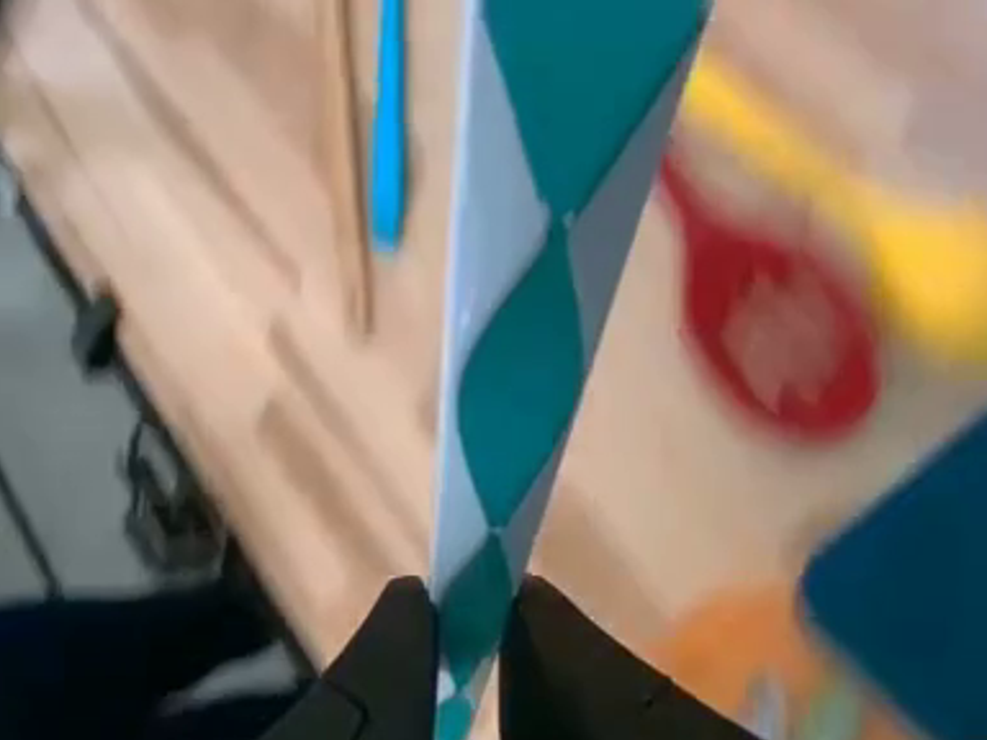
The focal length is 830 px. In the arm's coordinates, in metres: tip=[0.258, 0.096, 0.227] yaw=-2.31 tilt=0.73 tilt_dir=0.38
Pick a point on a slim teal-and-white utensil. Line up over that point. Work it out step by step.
Slim teal-and-white utensil: pixel (556, 235)
Going straight down, the gripper lands at: (843, 486)
Gap right in the picture ~ 0.029 m (measured parallel to the ground, though from here the point appears left of the landing spot)
Gap up in the picture ~ 0.039 m
Picture right, in the arm's axes = (cos(yaw), sin(yaw)) = (cos(-2.31), sin(-2.31)) = (-0.674, -0.739)
Picture up, in the arm's axes = (-sin(yaw), cos(yaw)) = (0.739, -0.674)
Move = gap right * picture right + gap up * picture up = 0.029 * (-0.674, -0.739) + 0.039 * (0.739, -0.674) = (0.009, -0.048) m
New position = tip + move = (0.258, 0.096) + (0.009, -0.048) = (0.267, 0.048) m
Length of the move = sqrt(0.009**2 + (-0.048)**2) = 0.049 m
Lined up before moving (within 0.02 m)? 0.049 >= 0.02, so no
